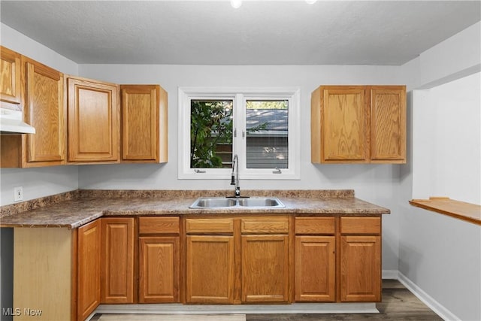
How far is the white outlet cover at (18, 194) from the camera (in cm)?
209.4
